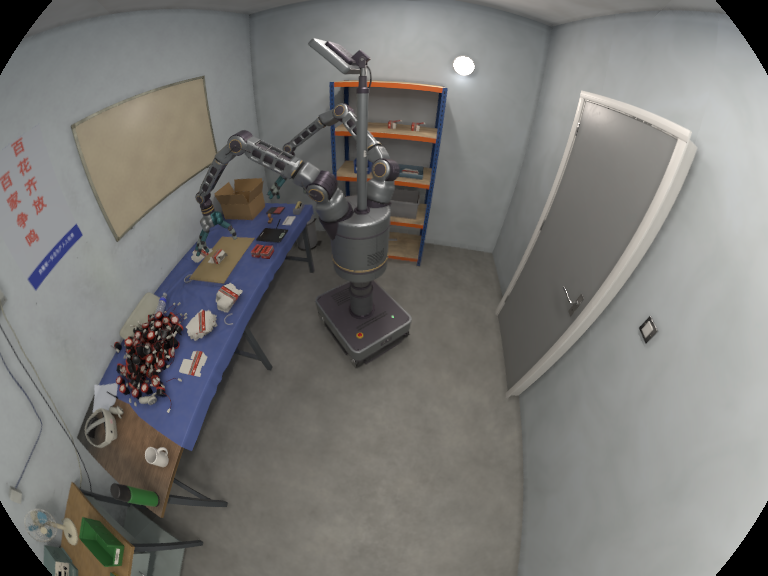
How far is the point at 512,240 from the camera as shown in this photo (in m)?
2.448

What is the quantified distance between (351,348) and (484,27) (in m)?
2.866

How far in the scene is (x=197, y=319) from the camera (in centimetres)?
125.9

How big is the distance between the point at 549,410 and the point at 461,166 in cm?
227.3

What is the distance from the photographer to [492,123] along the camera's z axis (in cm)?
199.7

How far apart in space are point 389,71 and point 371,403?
108.43 inches

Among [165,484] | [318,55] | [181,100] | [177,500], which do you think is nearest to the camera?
[165,484]

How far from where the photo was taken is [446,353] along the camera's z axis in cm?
209.8

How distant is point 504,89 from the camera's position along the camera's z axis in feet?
5.677

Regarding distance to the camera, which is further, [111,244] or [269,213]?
[269,213]

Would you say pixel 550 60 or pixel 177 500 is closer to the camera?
pixel 177 500

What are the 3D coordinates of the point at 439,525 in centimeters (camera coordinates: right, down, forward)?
(35.1, 150.3, 117.1)

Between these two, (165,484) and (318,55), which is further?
(318,55)

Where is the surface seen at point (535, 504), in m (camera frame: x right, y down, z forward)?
(0.969, 1.385, 1.089)

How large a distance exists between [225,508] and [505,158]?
3.746 meters

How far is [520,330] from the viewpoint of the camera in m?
1.838

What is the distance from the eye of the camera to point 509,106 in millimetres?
1836

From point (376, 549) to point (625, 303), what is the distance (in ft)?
6.354

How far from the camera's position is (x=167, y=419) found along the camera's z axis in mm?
869

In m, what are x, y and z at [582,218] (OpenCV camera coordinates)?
(1.103, -0.386, 1.147)

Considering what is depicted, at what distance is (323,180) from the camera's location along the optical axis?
1.145 meters

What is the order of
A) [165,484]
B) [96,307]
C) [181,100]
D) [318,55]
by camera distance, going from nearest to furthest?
[165,484]
[96,307]
[181,100]
[318,55]

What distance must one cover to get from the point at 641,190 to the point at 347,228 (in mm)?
1414
